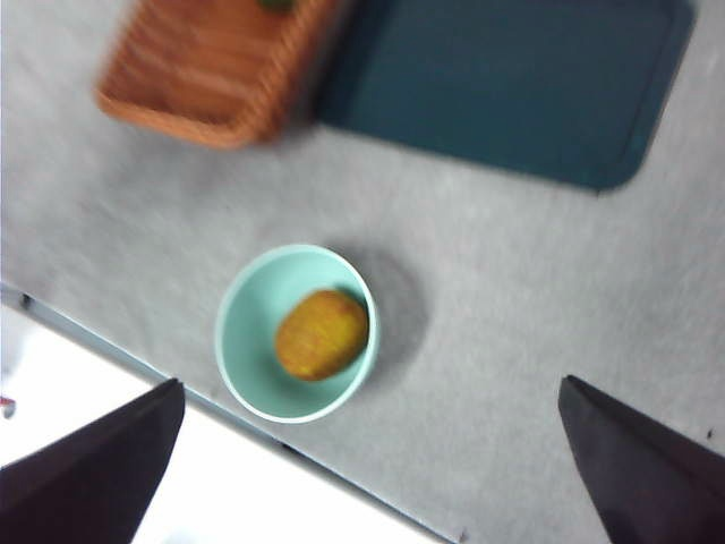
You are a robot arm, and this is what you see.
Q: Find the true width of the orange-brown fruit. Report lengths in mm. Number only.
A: 68
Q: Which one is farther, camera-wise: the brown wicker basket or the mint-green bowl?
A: brown wicker basket
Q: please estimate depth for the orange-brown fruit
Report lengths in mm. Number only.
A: 349
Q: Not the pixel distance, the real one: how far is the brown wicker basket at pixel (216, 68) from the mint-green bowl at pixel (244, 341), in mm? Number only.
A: 272
